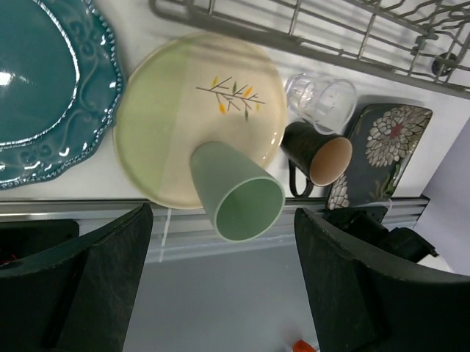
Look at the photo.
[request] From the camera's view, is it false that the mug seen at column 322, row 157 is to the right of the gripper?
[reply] no
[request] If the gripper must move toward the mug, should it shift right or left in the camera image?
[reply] right
